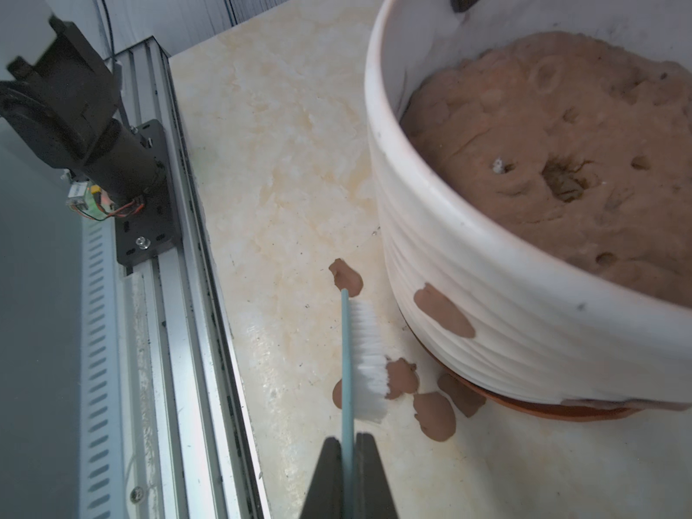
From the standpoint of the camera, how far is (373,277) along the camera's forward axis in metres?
0.256

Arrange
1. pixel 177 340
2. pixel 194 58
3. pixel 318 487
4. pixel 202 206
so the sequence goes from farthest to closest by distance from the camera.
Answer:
1. pixel 194 58
2. pixel 202 206
3. pixel 177 340
4. pixel 318 487

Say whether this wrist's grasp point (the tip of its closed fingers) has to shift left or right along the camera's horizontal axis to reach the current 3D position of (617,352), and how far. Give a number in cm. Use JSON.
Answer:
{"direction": "right", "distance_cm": 7.0}

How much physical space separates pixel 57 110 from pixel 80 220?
169 mm

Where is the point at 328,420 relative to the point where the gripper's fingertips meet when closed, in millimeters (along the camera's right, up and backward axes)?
(-13, -60, -124)

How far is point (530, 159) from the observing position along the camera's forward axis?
5.36 inches

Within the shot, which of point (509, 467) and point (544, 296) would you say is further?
point (509, 467)

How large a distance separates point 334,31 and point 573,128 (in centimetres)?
37.9

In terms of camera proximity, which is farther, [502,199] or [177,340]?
[177,340]

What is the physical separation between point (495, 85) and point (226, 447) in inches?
11.31

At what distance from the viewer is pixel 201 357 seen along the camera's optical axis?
0.845ft

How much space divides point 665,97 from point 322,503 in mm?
209

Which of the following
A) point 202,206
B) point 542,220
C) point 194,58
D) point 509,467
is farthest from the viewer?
point 194,58

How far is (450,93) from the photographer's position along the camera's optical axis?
0.160m

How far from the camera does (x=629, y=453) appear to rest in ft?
0.587

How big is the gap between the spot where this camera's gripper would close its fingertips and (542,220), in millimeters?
113

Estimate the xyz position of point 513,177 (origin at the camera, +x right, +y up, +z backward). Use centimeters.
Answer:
(7.6, 3.4, -13.4)

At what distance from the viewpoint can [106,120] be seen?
0.887ft

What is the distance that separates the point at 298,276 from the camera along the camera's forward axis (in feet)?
0.889

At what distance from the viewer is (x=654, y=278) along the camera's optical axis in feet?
0.348

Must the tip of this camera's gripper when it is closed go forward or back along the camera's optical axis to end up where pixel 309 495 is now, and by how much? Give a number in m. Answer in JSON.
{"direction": "back", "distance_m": 0.027}

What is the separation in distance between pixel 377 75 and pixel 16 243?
488 mm

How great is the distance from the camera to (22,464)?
0.795 feet

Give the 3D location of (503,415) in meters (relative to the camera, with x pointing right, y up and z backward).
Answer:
(0.109, -0.101, -0.199)

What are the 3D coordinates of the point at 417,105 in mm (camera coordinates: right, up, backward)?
(39, 78, -162)

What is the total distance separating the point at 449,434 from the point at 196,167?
0.368 m

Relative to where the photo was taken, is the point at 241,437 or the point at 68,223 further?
the point at 68,223
